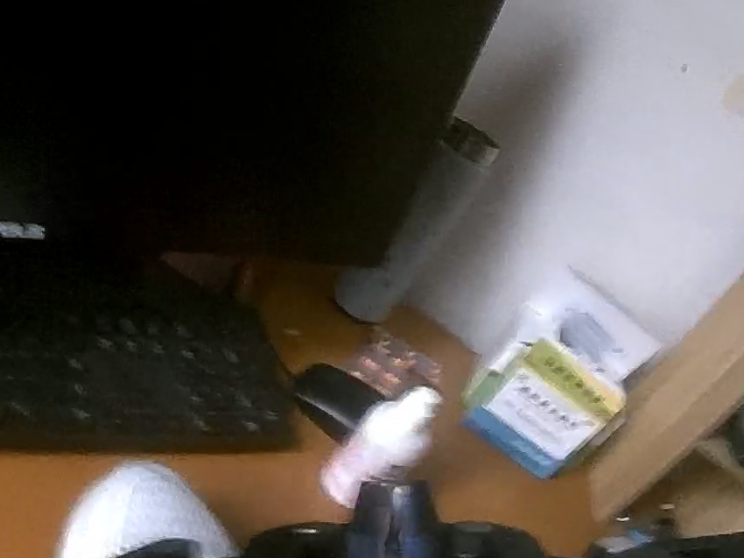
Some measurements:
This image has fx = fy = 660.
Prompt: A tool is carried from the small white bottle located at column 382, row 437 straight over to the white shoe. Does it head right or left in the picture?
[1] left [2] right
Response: [1] left

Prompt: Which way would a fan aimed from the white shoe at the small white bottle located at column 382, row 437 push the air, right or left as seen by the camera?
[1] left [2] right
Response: [2] right

